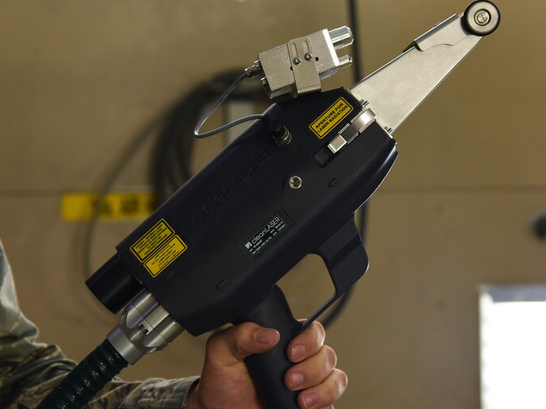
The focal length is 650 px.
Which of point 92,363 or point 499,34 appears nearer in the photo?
point 92,363

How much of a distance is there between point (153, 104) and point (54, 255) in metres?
0.47

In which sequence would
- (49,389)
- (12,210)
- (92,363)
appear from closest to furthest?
(92,363) < (49,389) < (12,210)

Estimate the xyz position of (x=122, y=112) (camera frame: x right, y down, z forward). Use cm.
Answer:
(-39, -24, 169)

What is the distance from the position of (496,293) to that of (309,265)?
51cm

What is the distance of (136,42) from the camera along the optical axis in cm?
168

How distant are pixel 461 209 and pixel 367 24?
558 mm

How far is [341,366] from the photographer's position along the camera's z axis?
5.71ft

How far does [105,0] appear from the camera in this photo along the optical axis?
5.43 ft

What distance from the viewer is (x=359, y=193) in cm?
70

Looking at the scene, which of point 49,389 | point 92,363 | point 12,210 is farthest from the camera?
point 12,210

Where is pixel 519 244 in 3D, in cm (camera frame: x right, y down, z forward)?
(67, 11, 176)

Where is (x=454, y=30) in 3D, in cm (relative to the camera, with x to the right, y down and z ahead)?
(20, -19, 71)

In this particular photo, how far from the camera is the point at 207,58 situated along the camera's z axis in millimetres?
1708

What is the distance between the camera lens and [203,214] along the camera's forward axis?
69 centimetres

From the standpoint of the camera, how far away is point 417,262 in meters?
1.75

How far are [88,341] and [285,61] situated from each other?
3.91 ft

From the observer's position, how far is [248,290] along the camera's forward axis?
69 centimetres

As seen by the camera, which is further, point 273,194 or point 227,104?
point 227,104

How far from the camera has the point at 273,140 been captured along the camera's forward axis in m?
0.70

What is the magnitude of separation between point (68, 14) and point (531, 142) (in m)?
1.26

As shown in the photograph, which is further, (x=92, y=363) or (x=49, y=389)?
(x=49, y=389)

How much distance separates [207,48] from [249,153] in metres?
1.07
